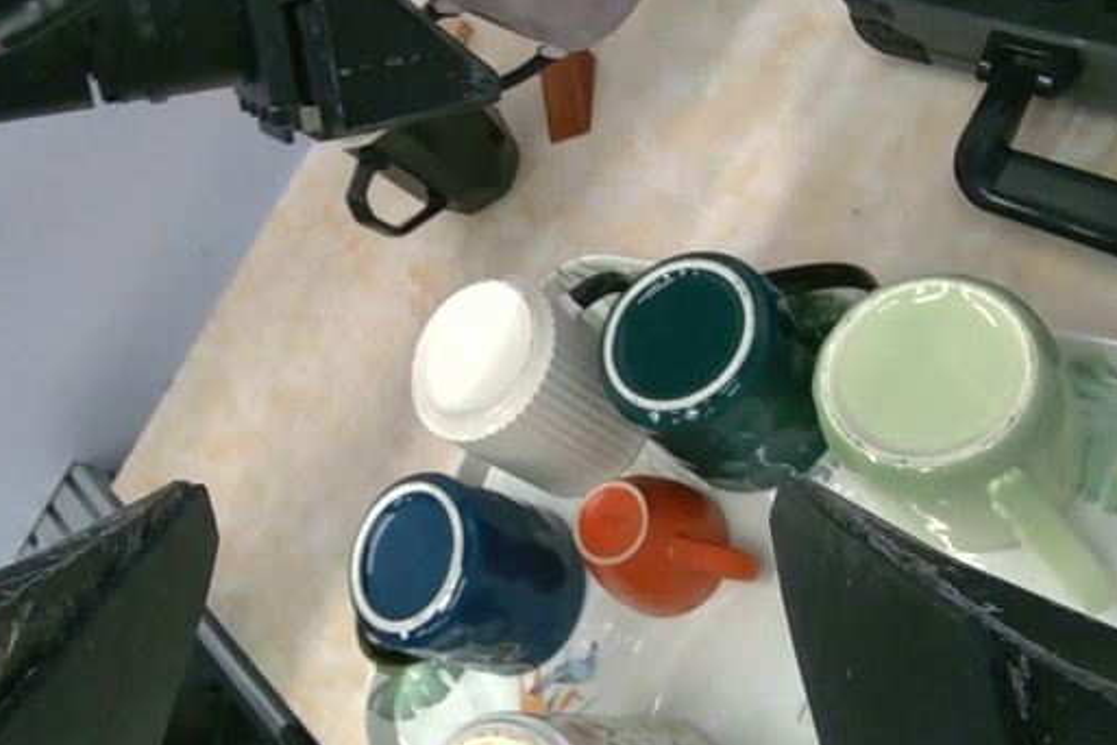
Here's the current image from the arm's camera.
**Suppose the light green mug at column 941, row 393 gets flicked horizontally so it leaves the picture as soon as possible. Does it go right or left?
[a] right [b] left**
a

**Which of the small orange mug at column 660, row 558 or the light green mug at column 941, row 393 sits with a smaller gap to the image's upper border?
[a] the small orange mug [b] the light green mug**
b

**For an observer opposite the camera and looking at it, does the white mug at column 512, row 404 appear to the left of the light green mug at column 941, row 393?
[a] no [b] yes**
a

